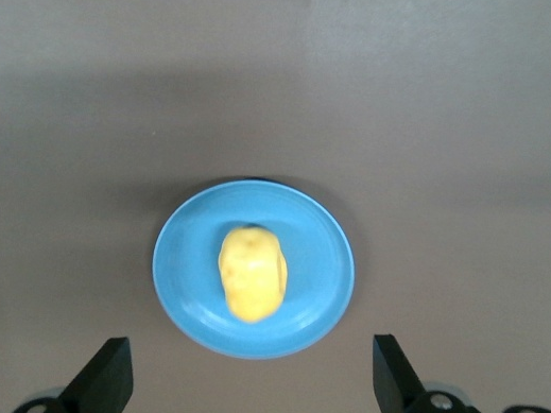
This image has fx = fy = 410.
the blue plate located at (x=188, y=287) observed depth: 442 mm.
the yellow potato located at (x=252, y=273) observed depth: 382 mm.
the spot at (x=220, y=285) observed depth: 442 mm.
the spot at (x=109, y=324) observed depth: 478 mm.
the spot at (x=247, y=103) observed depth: 381 mm.
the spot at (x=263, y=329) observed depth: 455 mm.
